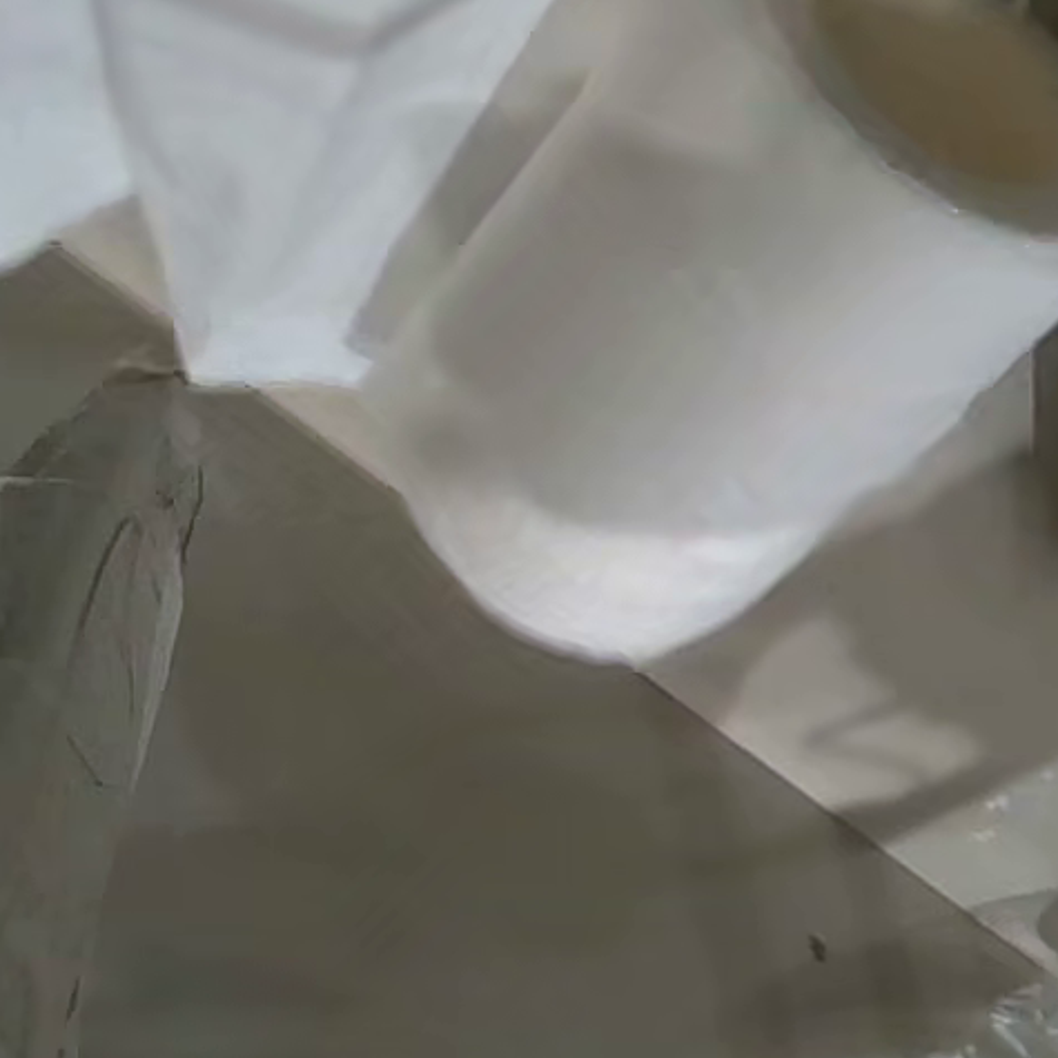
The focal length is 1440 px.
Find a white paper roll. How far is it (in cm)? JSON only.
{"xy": [805, 223], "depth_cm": 16.2}
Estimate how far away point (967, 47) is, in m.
0.173
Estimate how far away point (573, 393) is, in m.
0.191
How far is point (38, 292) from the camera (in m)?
0.217
